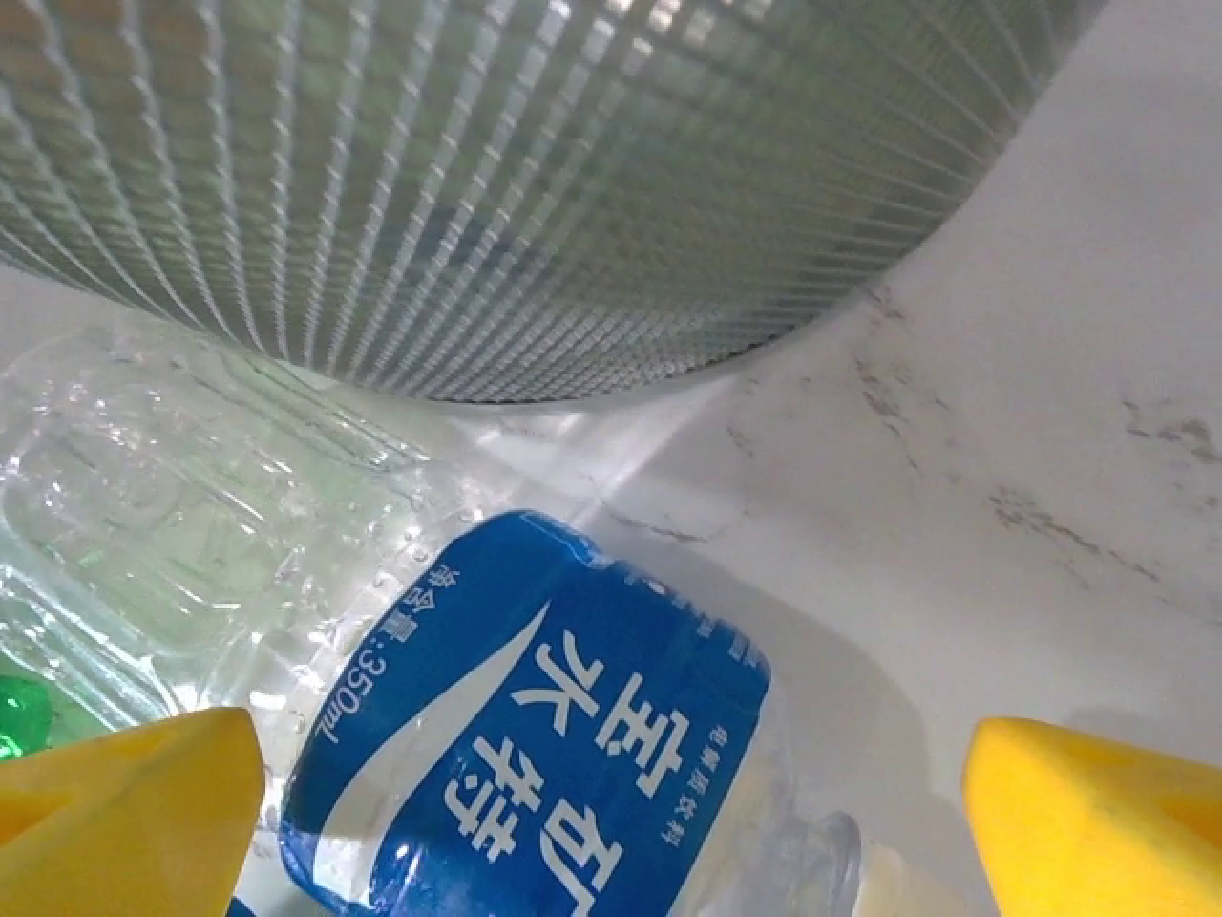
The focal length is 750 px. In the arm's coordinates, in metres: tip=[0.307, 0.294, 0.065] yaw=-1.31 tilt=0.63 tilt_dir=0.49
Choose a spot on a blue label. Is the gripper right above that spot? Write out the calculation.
Blue label: pixel (527, 744)
Going straight down, the gripper lands at: (615, 754)
Gap right in the picture: about -0.008 m
Gap up in the picture: about 0.002 m
Picture right, in the arm's axes = (cos(yaw), sin(yaw)) = (cos(-1.31), sin(-1.31)) = (0.258, -0.966)
Picture up, in the arm's axes = (-sin(yaw), cos(yaw)) = (0.966, 0.258)
Move = gap right * picture right + gap up * picture up = -0.008 * (0.258, -0.966) + 0.002 * (0.966, 0.258) = (0.000, 0.008) m
New position = tip + move = (0.307, 0.294) + (0.000, 0.008) = (0.307, 0.302) m
Distance to move = sqrt(0.000^2 + 0.008^2) = 0.008 m
Lined up (within 0.02 m)? 0.008 < 0.02, so yes
